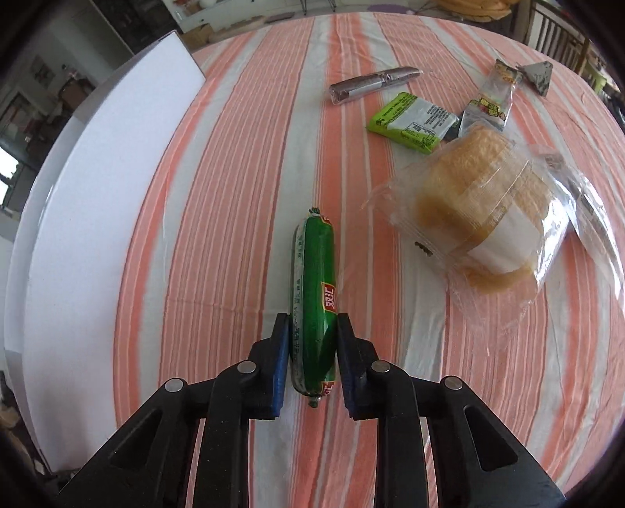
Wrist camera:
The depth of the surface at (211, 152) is 0.186 metres.
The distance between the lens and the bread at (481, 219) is 0.082 metres.
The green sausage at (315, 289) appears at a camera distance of 0.108 metres.
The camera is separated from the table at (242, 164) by 0.173 metres.
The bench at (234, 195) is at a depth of 0.165 metres.
